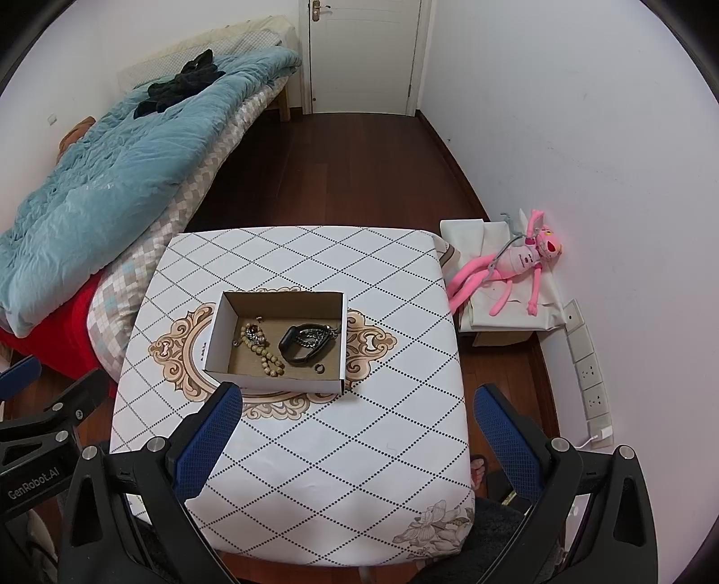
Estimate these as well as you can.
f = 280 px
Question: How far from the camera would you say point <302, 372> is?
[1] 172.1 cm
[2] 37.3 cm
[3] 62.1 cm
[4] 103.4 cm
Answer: 2

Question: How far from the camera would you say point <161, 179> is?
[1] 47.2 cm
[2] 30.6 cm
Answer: 1

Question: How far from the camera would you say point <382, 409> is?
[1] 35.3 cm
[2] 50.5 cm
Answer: 1

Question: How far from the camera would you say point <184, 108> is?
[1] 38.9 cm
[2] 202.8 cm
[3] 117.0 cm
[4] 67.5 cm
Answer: 4

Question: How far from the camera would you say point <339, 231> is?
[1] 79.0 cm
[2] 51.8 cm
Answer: 2

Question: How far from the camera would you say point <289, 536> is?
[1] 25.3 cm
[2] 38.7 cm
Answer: 1

